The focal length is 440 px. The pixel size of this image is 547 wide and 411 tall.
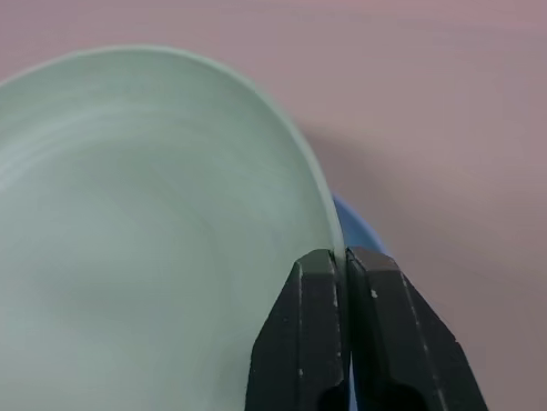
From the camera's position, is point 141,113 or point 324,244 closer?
point 324,244

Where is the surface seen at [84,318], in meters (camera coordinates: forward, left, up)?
(0.135, 0.059, -0.035)

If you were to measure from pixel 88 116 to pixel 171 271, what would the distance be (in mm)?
72

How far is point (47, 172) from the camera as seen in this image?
166mm

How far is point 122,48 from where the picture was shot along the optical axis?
0.155 metres

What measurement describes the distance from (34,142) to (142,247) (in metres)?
0.068

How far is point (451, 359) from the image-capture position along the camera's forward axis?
0.212 feet

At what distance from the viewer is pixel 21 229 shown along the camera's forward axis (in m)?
0.160

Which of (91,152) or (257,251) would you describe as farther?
(91,152)

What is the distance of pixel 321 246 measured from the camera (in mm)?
112

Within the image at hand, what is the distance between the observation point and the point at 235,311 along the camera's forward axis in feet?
0.404

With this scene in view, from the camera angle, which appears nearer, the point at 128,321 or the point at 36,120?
the point at 128,321

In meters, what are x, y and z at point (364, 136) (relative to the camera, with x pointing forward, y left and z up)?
(0.246, -0.051, 0.039)

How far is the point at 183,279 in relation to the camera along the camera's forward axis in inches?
5.22

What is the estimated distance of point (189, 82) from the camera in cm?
14.8

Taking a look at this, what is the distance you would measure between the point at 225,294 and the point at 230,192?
32 millimetres

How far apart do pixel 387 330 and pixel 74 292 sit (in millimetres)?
109

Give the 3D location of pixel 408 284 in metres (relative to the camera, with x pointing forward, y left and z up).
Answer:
(0.076, -0.024, -0.014)

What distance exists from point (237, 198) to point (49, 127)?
8.5cm

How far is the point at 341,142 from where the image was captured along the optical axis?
24.4 cm
